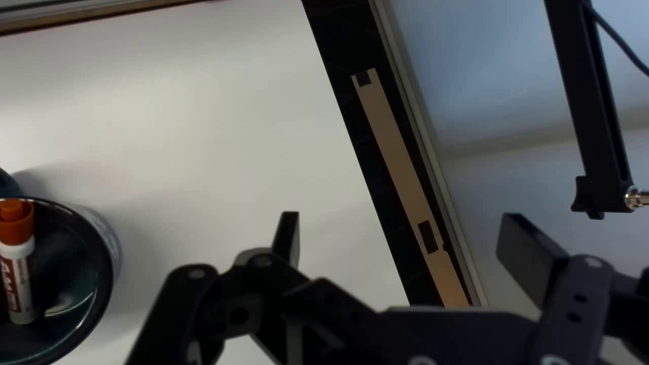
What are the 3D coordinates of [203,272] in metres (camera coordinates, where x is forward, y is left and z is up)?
(0.108, 0.036, -0.026)

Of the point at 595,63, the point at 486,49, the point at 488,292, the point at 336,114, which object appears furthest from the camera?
the point at 488,292

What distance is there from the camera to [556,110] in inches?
34.42

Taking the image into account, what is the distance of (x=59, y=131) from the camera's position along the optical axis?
30.1 cm

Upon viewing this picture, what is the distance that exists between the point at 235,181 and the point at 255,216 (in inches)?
1.53

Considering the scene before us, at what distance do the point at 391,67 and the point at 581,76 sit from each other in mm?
1107

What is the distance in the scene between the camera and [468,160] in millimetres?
1193

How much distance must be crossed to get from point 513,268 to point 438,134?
1190 mm

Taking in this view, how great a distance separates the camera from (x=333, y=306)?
0.088m

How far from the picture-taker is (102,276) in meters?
0.233

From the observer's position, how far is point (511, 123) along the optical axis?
39.20 inches

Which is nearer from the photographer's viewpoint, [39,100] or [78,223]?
[78,223]

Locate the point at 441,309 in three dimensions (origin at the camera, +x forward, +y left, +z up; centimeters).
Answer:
(9.8, -3.0, -3.3)

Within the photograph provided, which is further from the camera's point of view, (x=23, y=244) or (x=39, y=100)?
(x=39, y=100)

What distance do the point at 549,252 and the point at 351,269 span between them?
0.931 ft

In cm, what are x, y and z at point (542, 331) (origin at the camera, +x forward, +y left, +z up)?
(7.7, -4.5, -3.1)

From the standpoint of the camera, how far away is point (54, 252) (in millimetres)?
260

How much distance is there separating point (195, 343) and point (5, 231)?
0.188m

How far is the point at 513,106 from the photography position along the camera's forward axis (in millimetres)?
969

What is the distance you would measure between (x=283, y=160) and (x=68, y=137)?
182 mm

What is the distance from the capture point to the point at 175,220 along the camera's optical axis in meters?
0.333

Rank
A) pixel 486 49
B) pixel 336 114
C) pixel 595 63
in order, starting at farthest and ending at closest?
pixel 486 49, pixel 336 114, pixel 595 63
